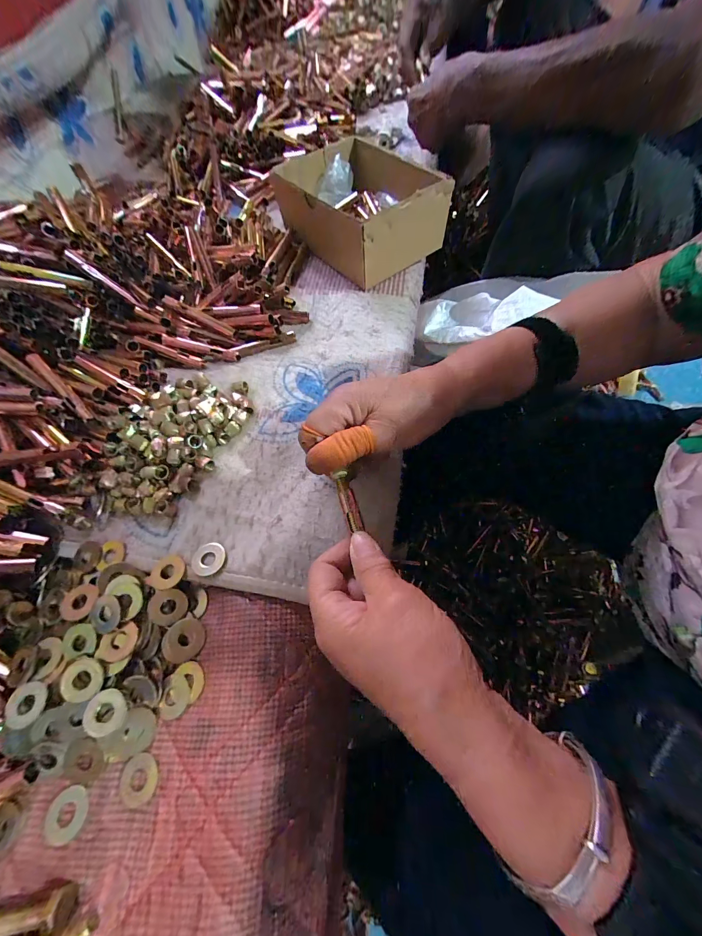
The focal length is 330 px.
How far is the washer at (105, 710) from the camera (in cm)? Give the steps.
Edges: (105, 689), (105, 737)
Physical size ≈ 3.0 cm
Apparent size = 737 - 689 = 48 px
Distance from the camera = focal length · physical size / apparent size = 330 · 3.0 / 48 = 20.6 cm
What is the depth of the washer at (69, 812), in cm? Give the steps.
Edges: (80, 785), (52, 846)
Physical size ≈ 4.0 cm
Apparent size = √((80 - 52)² + (846 - 785)²) = 67 px
Distance from the camera = focal length · physical size / apparent size = 330 · 4.0 / 67 = 19.7 cm
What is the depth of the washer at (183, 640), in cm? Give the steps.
Edges: (161, 651), (205, 630)
Physical size ≈ 3.4 cm
Apparent size = √((205 - 161)² + (651 - 630)²) = 49 px
Distance from the camera = focal length · physical size / apparent size = 330 · 3.4 / 49 = 22.9 cm
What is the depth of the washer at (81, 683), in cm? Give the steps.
Edges: (80, 657), (80, 703)
Physical size ≈ 2.9 cm
Apparent size = 703 - 657 = 46 px
Distance from the camera = focal length · physical size / apparent size = 330 · 2.9 / 46 = 20.8 cm
